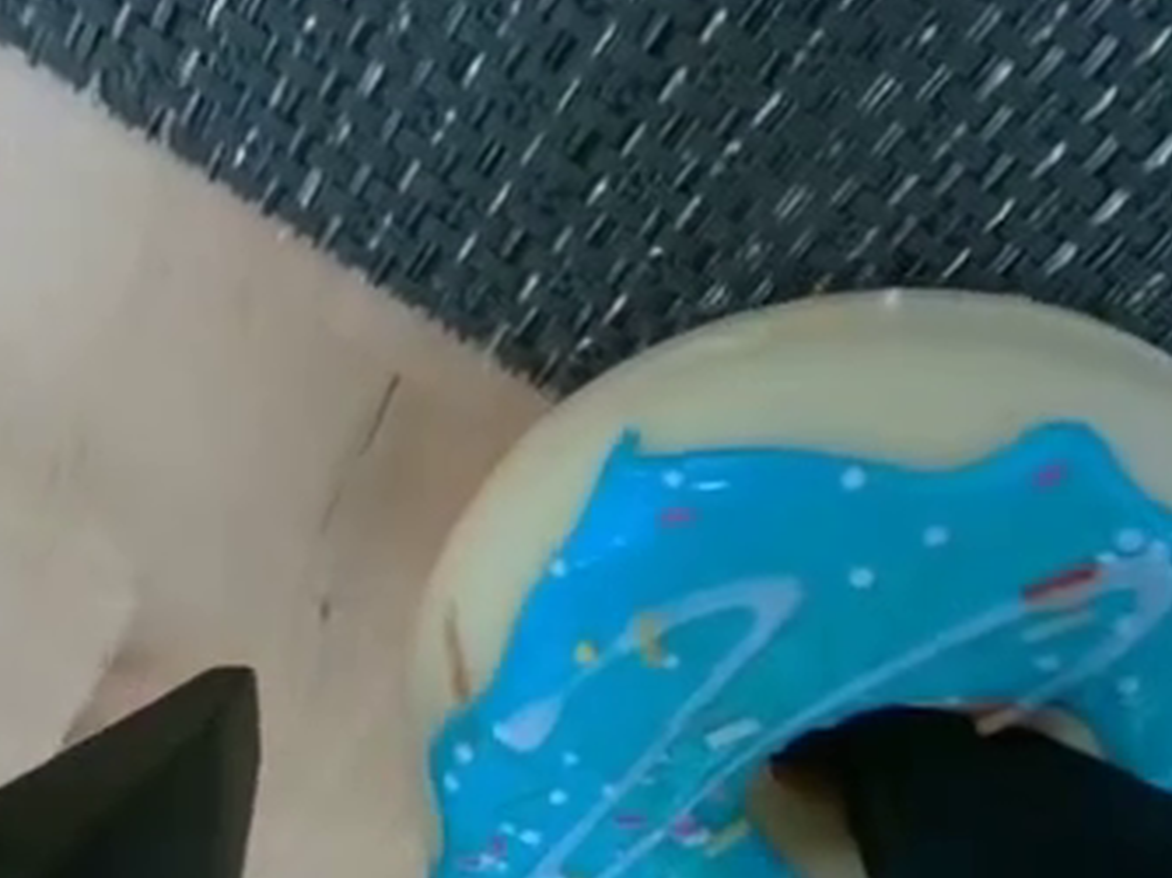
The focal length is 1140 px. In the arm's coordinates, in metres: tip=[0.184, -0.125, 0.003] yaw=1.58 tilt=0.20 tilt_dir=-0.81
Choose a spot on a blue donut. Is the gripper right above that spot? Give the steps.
Blue donut: at (781, 585)
Spot straight below the gripper: (557, 723)
Error right in the picture ~ 0.017 m
Error up in the picture ~ 0.024 m
Picture right, in the arm's axes = (cos(yaw), sin(yaw)) = (cos(1.58), sin(1.58)) = (-0.009, 1.000)
Picture up, in the arm's axes = (-sin(yaw), cos(yaw)) = (-1.000, -0.009)
Move = error right * picture right + error up * picture up = 0.017 * (-0.009, 1.000) + 0.024 * (-1.000, -0.009) = (-0.024, 0.017) m
Goal = tip + move = (0.184, -0.125) + (-0.024, 0.017) = (0.160, -0.108) m
Distance to move = sqrt((-0.024)**2 + 0.017**2) = 0.029 m
Lined up (within 0.02 m)? 0.029 >= 0.02, so no
